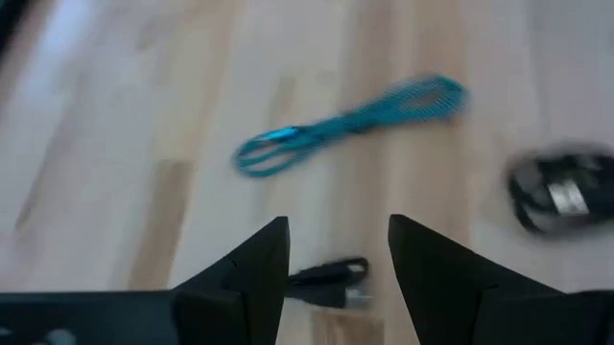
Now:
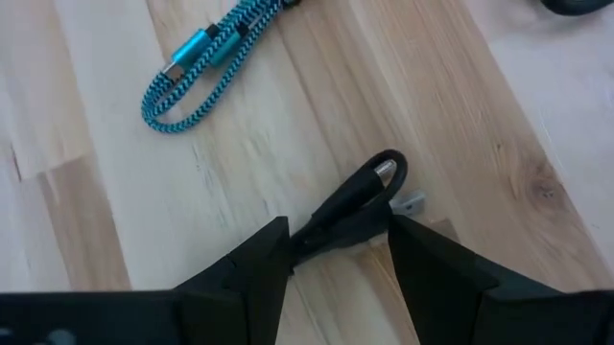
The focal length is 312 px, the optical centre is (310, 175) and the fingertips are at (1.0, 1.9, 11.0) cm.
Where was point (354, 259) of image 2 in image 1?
[310, 314]
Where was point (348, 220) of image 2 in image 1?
[317, 288]
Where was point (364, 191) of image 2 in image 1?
[332, 276]
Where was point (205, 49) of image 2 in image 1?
[291, 138]
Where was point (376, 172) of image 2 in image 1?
[349, 269]
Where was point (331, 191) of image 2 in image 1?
[320, 261]
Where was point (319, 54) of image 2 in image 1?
[362, 169]
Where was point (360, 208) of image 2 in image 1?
[329, 283]
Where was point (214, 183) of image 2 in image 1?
[257, 219]
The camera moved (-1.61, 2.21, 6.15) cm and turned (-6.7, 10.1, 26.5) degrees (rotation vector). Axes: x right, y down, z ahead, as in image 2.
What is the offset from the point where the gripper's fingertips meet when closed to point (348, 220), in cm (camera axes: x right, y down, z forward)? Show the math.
Match in image 1: (317, 288)
Lens distortion: small
With the camera's turn undone = (317, 288) rotated by (6.7, -10.1, -26.5) degrees = (304, 247)
Disparity in x = 304 - 348 = -44 px
Pixels from centre = 304 - 310 = -6 px
Depth = (focal length · move right - pixels from centre · move ahead) / disparity = (312 · (-1.61) - (-6) · 6.15) / (-44) = (-502.32 - (-36.9)) / (-44) = -465.42 / (-44) = 10.6 cm
Right of the camera = (x - centre x) · depth / focal length = (348 - 310) · 10.6 / 312 = 1.3 cm
Down from the camera = (y - centre y) · depth / focal length = (220 - 175) · 10.6 / 312 = 1.5 cm
From the fingertips = (right, down, depth) - fingertips = (1.3, 1.5, 10.6) - (1.0, 1.9, 11.0) = (0.3, -0.4, -0.4) cm
Would closing now pinch that exact spot? yes
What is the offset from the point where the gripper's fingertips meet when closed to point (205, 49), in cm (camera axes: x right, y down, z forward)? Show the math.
Match in image 1: (291, 138)
Lens distortion: small
With the camera's turn undone = (291, 138) rotated by (6.7, -10.1, -26.5) degrees = (212, 126)
Disparity in y = 126 - 49 = 77 px
Pixels from centre = 126 - 175 = -49 px
Depth = (focal length · move down - pixels from centre · move ahead) / disparity = (312 · 2.21 - (-49) · 6.15) / 77 = (689.52 - (-301.35)) / 77 = 990.87 / 77 = 12.9 cm
Right of the camera = (x - centre x) · depth / focal length = (205 - 310) · 12.9 / 312 = -4.3 cm
Down from the camera = (y - centre y) · depth / focal length = (49 - 175) · 12.9 / 312 = -5.2 cm
From the fingertips = (right, down, depth) - fingertips = (-4.3, -5.2, 12.9) - (1.0, 1.9, 11.0) = (-5.3, -7.1, 1.9) cm
Would closing now pinch that exact spot? no
